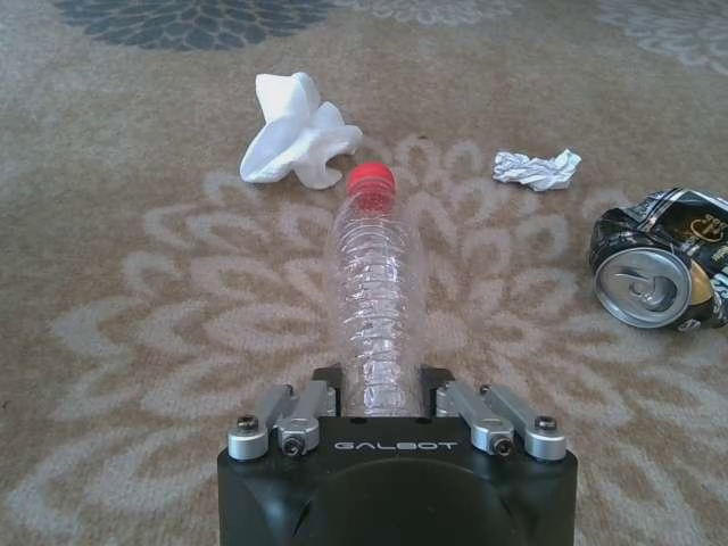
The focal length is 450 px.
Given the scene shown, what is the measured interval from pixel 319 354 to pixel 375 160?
0.650 feet

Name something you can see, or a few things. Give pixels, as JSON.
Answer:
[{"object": "bottle", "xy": [378, 306]}]

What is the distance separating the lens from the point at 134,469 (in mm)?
211

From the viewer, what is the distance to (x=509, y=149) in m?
0.413

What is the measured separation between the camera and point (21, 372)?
24.1 centimetres

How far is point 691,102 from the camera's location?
1.618ft

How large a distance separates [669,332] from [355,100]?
1.132 ft

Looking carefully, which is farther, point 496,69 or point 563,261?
point 496,69

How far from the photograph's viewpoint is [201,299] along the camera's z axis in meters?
0.280

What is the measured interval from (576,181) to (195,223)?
12.48 inches

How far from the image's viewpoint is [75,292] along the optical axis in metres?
0.278

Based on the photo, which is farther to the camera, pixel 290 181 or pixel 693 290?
pixel 290 181

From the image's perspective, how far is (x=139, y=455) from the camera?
21.6 centimetres

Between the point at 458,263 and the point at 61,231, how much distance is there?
281mm

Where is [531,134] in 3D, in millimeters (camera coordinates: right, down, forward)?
(168, -138, 431)

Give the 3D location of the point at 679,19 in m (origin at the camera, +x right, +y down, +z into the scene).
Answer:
(0.487, -0.389, 0.671)

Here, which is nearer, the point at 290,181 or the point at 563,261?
the point at 563,261

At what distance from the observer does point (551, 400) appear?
0.809 ft
